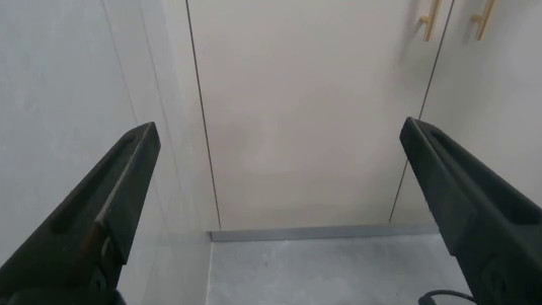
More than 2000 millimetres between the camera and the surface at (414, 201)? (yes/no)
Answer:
no
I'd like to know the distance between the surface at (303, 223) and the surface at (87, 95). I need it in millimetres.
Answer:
638
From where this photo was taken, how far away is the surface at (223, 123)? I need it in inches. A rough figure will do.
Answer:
24
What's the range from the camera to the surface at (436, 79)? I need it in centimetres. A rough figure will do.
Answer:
59
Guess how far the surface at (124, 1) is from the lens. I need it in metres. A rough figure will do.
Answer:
0.32
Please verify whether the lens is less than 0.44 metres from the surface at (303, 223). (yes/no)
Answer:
no
